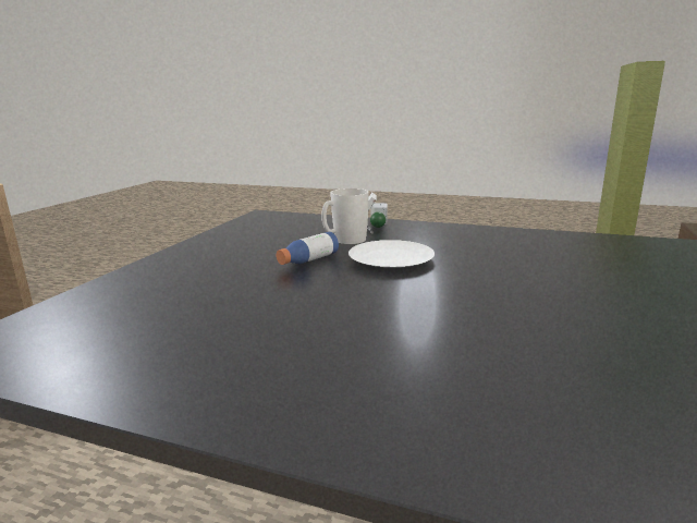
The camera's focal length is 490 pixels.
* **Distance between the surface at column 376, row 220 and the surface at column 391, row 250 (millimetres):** 183 millimetres
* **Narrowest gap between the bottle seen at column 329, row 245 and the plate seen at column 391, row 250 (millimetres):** 25 millimetres
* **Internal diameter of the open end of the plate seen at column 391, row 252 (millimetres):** 169 millimetres
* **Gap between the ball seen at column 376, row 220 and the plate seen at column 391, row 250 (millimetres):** 142 millimetres
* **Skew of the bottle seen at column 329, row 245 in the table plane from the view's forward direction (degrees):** 46 deg
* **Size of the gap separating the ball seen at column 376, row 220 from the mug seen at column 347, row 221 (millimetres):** 66 millimetres
